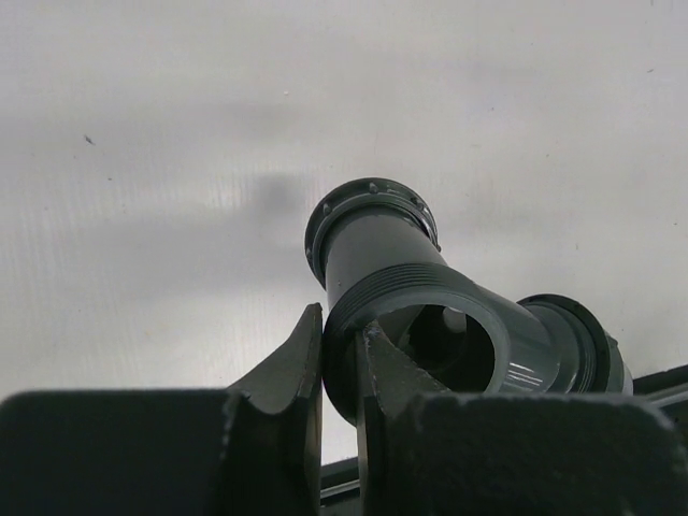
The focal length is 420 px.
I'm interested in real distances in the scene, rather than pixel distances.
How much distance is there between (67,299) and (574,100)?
46.1cm

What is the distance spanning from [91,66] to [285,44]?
12.7cm

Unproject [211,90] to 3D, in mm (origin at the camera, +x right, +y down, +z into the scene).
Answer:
(-93, -120, 288)

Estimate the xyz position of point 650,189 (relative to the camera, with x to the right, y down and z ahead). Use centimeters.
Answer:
(33.4, -8.2, 45.7)

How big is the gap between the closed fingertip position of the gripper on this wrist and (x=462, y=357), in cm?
4.7

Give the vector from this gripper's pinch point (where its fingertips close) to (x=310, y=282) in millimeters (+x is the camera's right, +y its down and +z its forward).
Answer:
(-27, -3, 184)

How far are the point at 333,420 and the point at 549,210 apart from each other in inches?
11.25

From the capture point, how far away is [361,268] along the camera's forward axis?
5.23 inches

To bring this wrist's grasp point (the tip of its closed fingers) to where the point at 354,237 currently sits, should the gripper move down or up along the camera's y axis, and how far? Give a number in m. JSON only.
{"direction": "up", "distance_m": 0.028}

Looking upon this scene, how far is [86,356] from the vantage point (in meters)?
0.28

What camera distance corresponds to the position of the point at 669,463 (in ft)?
0.10

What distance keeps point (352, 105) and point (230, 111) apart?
9.2 cm

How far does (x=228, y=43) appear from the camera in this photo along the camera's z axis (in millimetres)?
287

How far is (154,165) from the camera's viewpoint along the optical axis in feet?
0.93

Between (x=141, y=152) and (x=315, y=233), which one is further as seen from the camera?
(x=141, y=152)

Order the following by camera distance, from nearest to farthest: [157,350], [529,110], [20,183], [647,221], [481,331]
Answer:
1. [481,331]
2. [20,183]
3. [157,350]
4. [529,110]
5. [647,221]

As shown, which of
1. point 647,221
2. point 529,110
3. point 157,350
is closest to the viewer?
point 157,350

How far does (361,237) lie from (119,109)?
209 mm

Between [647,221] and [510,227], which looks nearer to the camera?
[510,227]

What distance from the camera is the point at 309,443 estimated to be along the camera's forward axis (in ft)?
0.21

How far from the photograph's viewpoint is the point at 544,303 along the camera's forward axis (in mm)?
217

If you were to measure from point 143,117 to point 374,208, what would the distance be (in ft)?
0.60

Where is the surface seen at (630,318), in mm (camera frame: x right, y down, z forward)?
(324, 62, 477)

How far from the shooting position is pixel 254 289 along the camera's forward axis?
0.32 metres

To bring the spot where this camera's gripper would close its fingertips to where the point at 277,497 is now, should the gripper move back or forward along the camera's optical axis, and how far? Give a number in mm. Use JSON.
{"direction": "back", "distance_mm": 94}

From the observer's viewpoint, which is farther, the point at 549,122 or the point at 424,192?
the point at 549,122

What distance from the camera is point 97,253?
278 millimetres
